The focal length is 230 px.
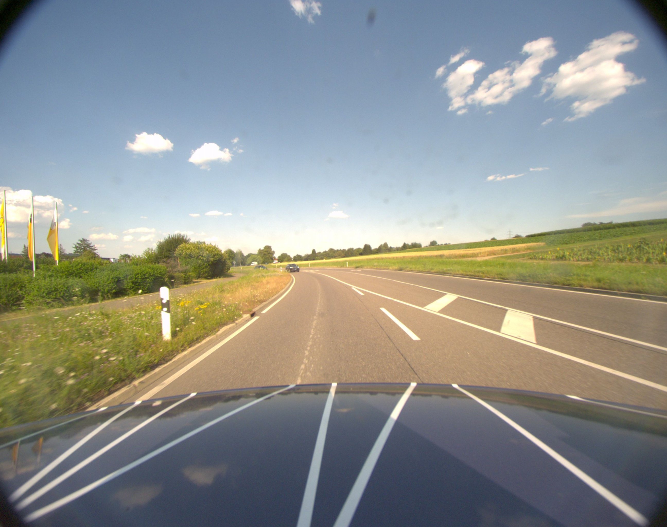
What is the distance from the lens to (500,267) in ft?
53.6

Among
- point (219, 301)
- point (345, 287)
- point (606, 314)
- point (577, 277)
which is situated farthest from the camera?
point (345, 287)

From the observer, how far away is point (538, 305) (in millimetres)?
7141

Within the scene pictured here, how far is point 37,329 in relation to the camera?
16.7ft

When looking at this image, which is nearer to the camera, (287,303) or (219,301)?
(219,301)

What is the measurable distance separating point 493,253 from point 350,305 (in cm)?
3375

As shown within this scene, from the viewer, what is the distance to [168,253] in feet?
169

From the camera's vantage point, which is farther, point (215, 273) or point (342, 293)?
point (215, 273)

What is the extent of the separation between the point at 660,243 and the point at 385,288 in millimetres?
32136

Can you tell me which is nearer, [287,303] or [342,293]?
[287,303]

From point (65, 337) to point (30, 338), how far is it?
0.40 meters

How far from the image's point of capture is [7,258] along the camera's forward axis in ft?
70.1

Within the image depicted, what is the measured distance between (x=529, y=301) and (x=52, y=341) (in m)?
11.9

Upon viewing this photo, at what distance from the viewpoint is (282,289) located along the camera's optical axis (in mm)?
13802

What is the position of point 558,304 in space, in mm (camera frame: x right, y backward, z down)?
(6915, -7244, 1178)

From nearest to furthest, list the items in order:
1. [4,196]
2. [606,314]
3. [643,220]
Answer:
[606,314], [4,196], [643,220]

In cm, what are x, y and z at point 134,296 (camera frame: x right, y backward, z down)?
(-1132, -1326, 171)

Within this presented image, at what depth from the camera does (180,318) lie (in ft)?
17.0

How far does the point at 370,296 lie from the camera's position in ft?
34.8

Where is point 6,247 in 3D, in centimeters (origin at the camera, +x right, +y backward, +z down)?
(-2988, -2134, -171)

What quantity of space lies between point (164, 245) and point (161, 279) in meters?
44.4

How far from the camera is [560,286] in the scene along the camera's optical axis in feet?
30.4

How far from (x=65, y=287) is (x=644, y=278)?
77.3ft
